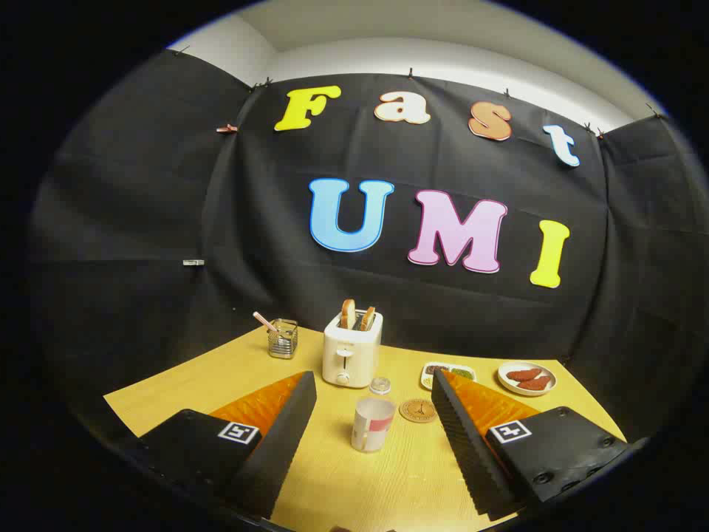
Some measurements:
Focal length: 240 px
Comparing the surface at [487, 108] with the surface at [518, 384], the nearer to the camera is the surface at [518, 384].
The surface at [473, 314] is at a depth of 809 millimetres.
Looking through the camera, the surface at [424, 324] is about 839 millimetres away.
Measured in 3D, the distance from the surface at [424, 324] to the surface at [518, 384] is 429 millimetres.
distance from the surface at [487, 108] to the surface at [288, 153] is roughly 933 millimetres
Relative to the camera, the surface at [288, 153] sits at a depth of 896 millimetres.
As far as I can tell, the surface at [323, 98] is 870 millimetres from the camera.
